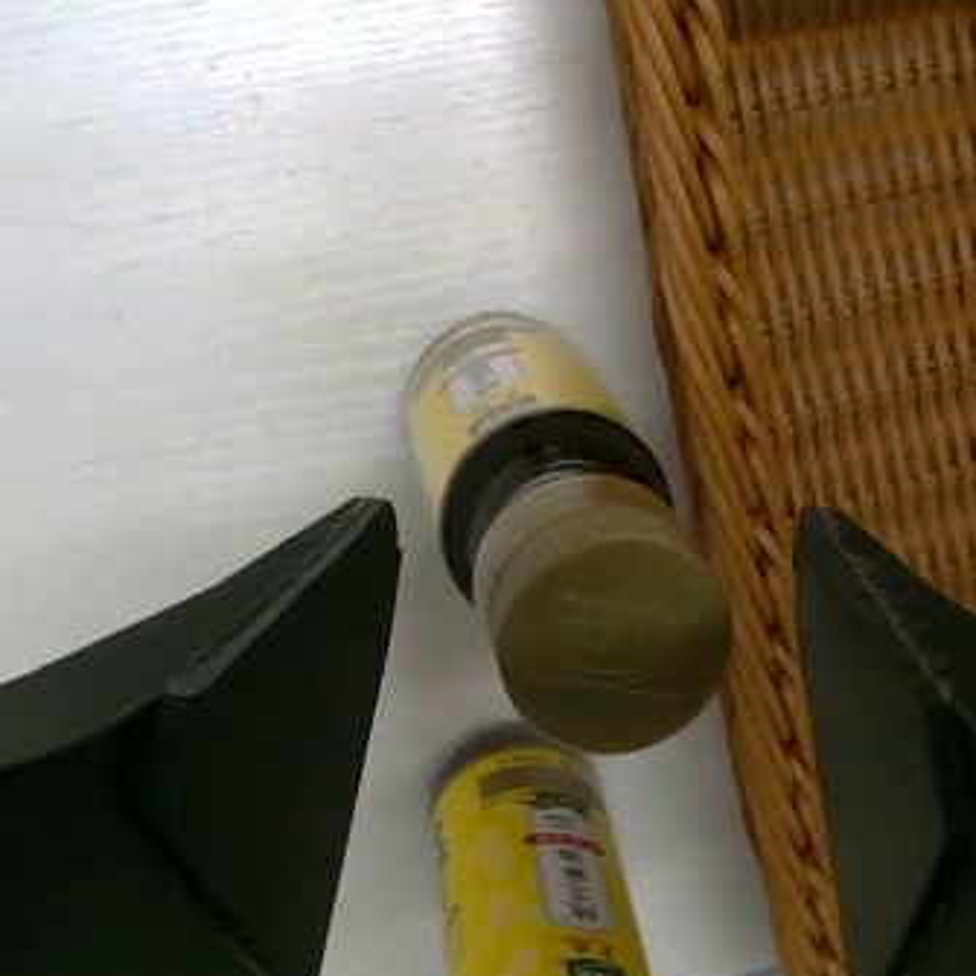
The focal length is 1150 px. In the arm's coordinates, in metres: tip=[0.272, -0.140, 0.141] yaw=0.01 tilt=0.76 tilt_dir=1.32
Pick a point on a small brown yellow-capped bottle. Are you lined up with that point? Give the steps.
Small brown yellow-capped bottle: pixel (581, 569)
Spot straight below the gripper: (589, 530)
Gap right in the picture ≈ -0.004 m
Gap up in the picture ≈ 0.000 m
Picture right, in the arm's axes = (cos(yaw), sin(yaw)) = (cos(0.01), sin(0.01)) = (1.000, 0.010)
Picture up, in the arm's axes = (-sin(yaw), cos(yaw)) = (-0.010, 1.000)
Move = gap right · picture right + gap up · picture up = -0.004 · (1.000, 0.010) + 0.000 · (-0.010, 1.000) = (-0.004, 0.000) m
New position = tip + move = (0.272, -0.140) + (-0.004, 0.000) = (0.268, -0.140) m
Length of the move = √((-0.004)² + 0.000²) = 0.004 m
Lined up (within 0.02 m)? 0.004 < 0.02, so yes
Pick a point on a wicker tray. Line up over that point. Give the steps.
Wicker tray: pixel (884, 132)
Spot straight below the gripper: (589, 530)
Gap right in the picture ≈ 0.098 m
Gap up in the picture ≈ 0.061 m
Picture right, in the arm's axes = (cos(yaw), sin(yaw)) = (cos(0.01), sin(0.01)) = (1.000, 0.010)
Picture up, in the arm's axes = (-sin(yaw), cos(yaw)) = (-0.010, 1.000)
Move = gap right · picture right + gap up · picture up = 0.098 · (1.000, 0.010) + 0.061 · (-0.010, 1.000) = (0.097, 0.062) m
New position = tip + move = (0.272, -0.140) + (0.097, 0.062) = (0.369, -0.078) m
Length of the move = √(0.097² + 0.062²) = 0.115 m
Already lined up (within 0.02 m)? 0.115 ≥ 0.02, so no
